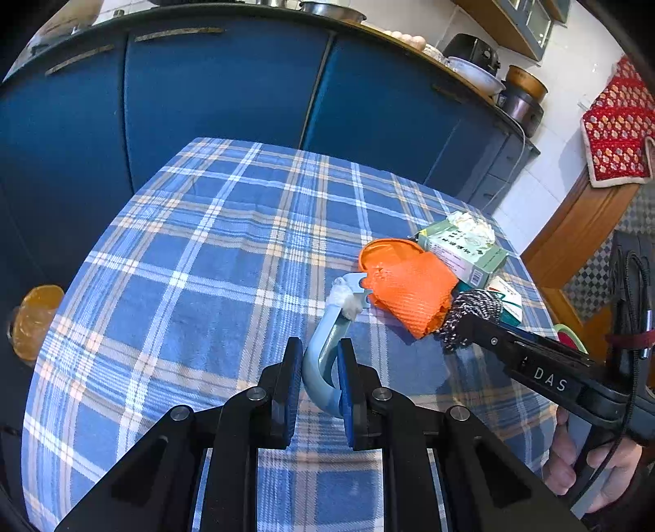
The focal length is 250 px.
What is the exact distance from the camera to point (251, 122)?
1.375 feet

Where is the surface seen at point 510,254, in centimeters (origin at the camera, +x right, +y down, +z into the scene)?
(31.5, -4.1, 33.6)

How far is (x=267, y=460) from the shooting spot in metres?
0.109

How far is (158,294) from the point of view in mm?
153

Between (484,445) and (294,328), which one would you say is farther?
(294,328)

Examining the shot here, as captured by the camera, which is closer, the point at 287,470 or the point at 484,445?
the point at 484,445

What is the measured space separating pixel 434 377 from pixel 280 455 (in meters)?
0.123

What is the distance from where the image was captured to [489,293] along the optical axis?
0.179 meters

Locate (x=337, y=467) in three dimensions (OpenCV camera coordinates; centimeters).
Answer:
(0.9, 10.6, 11.4)

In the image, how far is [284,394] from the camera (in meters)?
0.077

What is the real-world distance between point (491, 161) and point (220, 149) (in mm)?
1038

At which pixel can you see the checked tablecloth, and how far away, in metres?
(204, 286), 0.167 metres

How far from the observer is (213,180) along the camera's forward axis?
9.94 inches

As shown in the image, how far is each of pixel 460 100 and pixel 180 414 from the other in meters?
0.850

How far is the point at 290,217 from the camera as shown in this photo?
0.238 metres

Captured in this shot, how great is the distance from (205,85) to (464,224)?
1.546ft

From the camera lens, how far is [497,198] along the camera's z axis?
3.529ft

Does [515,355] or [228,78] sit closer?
[515,355]
